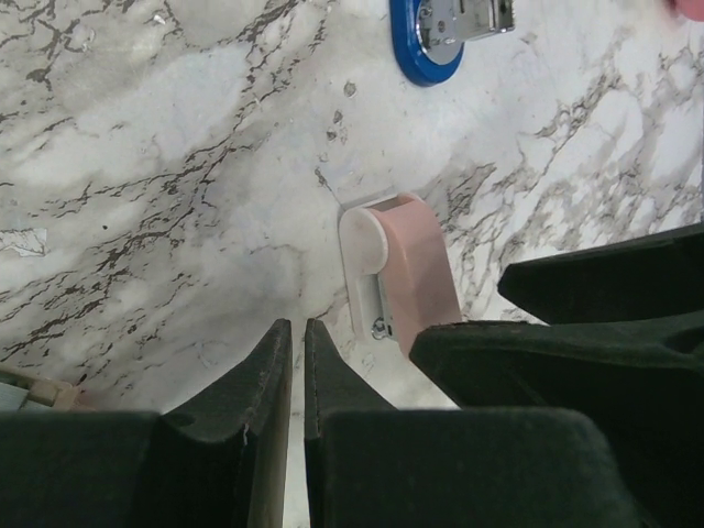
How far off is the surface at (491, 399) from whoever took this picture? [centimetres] About 13.9cm from the camera.
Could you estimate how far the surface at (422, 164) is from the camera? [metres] The camera is 0.214m from the surface at (422, 164).
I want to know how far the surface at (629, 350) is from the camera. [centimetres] Somewhere near 10.1cm.
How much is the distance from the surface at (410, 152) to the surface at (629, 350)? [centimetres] Roughly 13.0cm in a straight line.
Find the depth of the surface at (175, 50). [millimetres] 137mm.
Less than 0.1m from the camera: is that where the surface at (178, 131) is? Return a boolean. False
